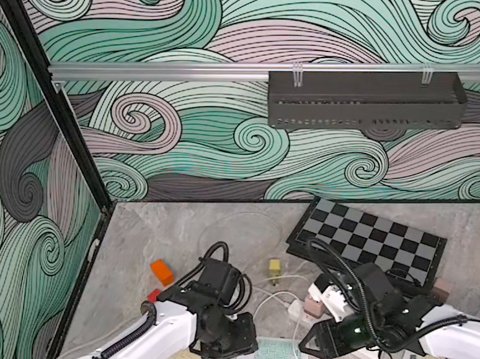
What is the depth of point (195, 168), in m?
1.207
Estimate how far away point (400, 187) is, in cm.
125.5
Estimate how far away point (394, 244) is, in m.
1.101
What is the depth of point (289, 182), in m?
1.232
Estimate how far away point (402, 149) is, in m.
1.164
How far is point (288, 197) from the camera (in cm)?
126.7
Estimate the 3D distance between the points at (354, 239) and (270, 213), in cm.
25.1
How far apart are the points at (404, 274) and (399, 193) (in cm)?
31.3
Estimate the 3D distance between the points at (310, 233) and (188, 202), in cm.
36.9
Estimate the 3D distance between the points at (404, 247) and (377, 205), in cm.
19.7
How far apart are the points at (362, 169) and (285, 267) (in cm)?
35.0
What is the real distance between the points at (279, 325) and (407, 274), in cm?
31.4
